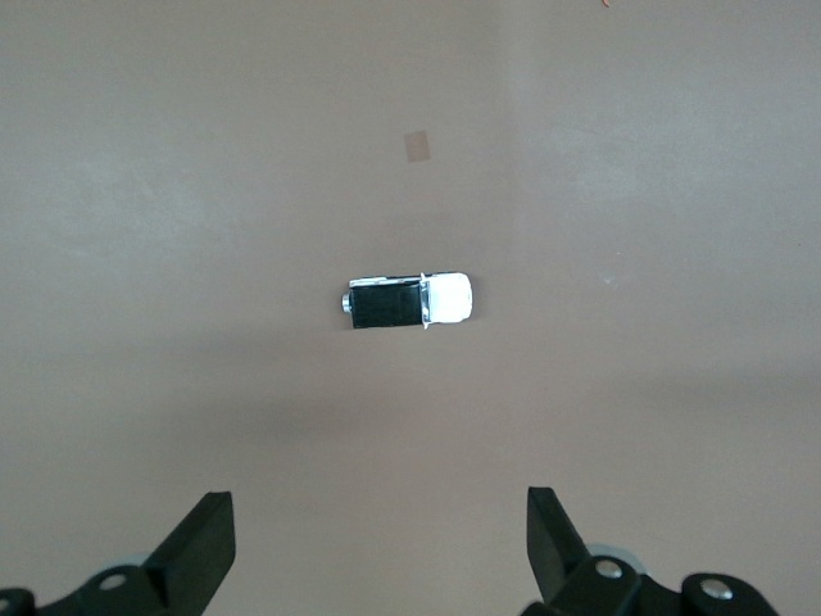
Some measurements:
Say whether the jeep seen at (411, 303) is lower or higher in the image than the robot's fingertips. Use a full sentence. In the image, the jeep seen at (411, 303) appears higher than the robot's fingertips.
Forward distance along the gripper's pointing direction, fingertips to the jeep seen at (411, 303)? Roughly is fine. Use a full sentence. The forward distance from the fingertips along the gripper's pointing direction to the jeep seen at (411, 303) is 0.34 m.
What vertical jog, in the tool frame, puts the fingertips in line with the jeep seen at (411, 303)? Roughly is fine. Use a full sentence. In gripper coordinates, the vertical correction needed to align with the jeep seen at (411, 303) is 0.04 m up.
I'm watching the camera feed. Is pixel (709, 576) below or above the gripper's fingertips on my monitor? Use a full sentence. Pixel (709, 576) appears below the gripper's fingertips in the picture.
